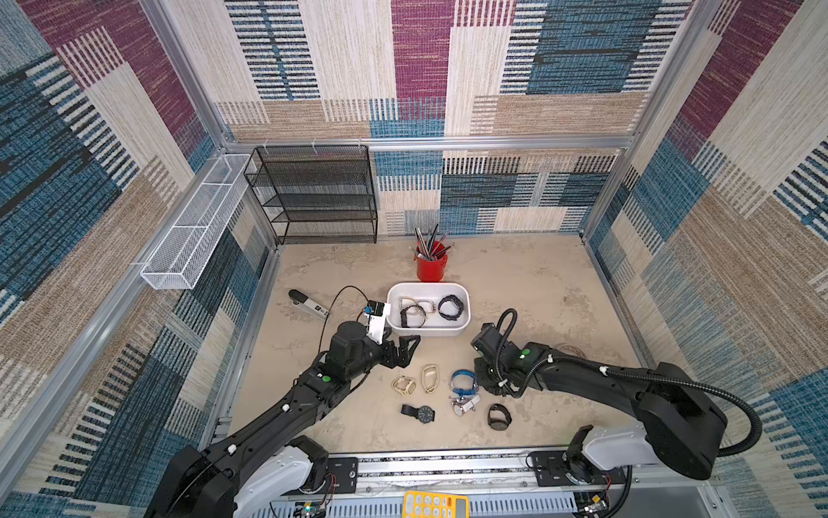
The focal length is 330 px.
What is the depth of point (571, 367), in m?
0.56
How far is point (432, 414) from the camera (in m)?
0.83
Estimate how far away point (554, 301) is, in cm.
105.5
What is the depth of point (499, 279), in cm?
111.2
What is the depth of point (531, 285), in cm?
110.1
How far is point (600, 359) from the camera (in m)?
0.93
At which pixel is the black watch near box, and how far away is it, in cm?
(452, 298), 100.4 cm
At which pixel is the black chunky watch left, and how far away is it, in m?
(403, 316), 0.962 m
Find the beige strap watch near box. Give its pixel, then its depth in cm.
(432, 307), 101.0 cm
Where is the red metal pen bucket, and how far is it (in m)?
(432, 269), 1.096 m
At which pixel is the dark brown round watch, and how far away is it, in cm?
(496, 424), 79.4 cm
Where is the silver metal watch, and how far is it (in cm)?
(461, 405), 81.9 cm
